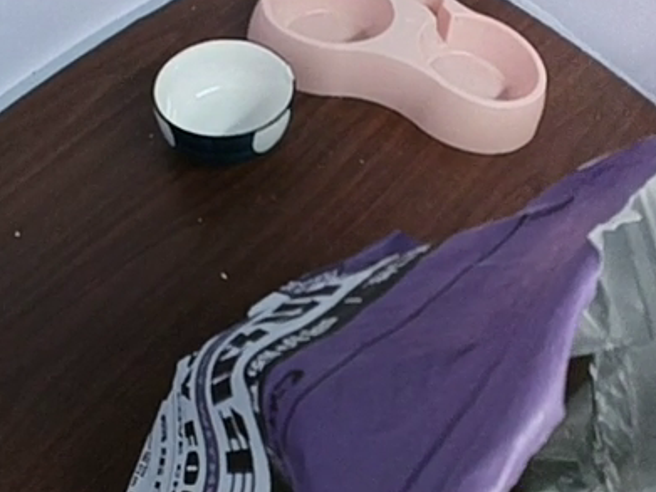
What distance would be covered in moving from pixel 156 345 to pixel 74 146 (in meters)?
0.205

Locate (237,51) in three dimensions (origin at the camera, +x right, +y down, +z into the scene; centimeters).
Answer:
(-7.7, -16.7, 46.2)

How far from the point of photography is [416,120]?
51.7 centimetres

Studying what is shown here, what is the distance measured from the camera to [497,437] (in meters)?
0.070

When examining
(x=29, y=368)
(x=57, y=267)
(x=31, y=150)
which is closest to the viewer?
(x=29, y=368)

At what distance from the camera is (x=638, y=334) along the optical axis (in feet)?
0.387

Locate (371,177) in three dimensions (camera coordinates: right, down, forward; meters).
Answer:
(0.037, -0.059, 0.483)

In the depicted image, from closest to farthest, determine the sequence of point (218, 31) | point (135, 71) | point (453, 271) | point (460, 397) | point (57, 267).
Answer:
1. point (460, 397)
2. point (453, 271)
3. point (57, 267)
4. point (135, 71)
5. point (218, 31)

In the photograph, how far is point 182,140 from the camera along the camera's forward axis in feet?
1.368

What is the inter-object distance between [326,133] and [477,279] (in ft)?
1.347

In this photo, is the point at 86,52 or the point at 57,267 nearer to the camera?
the point at 57,267

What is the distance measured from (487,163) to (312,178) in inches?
6.52

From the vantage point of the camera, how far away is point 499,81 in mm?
553

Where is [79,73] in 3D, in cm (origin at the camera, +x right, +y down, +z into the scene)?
(-24.6, -17.5, 51.0)

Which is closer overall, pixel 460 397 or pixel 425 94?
pixel 460 397

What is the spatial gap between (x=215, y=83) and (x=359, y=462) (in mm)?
447

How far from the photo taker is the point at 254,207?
0.454 meters

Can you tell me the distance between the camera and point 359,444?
0.083 m

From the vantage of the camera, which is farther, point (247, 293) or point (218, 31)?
point (218, 31)

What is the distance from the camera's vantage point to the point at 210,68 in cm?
46.7

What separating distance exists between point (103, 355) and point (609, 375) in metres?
0.348

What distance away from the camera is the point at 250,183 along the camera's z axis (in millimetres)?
464

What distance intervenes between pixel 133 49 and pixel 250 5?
0.140m
